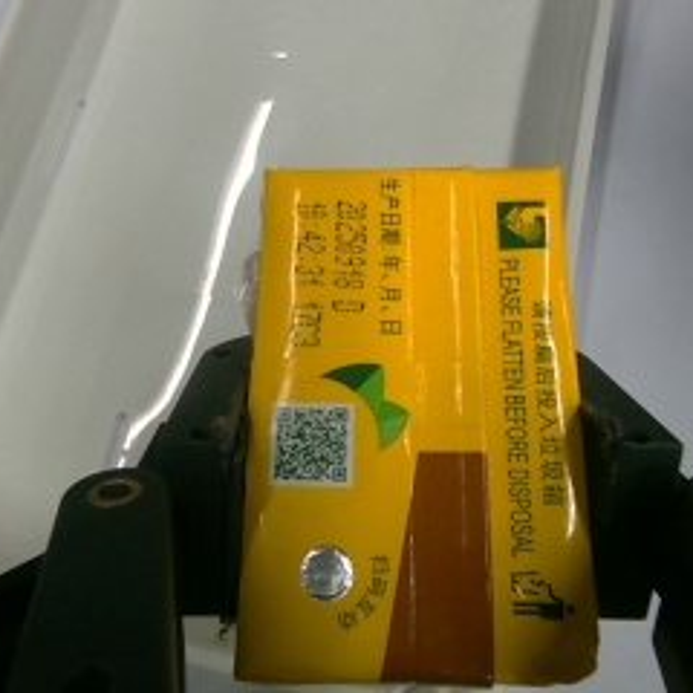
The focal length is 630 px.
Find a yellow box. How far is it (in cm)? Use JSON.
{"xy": [417, 581], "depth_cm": 7.4}
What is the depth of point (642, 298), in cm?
21.9
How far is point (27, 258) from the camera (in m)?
0.234
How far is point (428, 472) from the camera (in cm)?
7.8
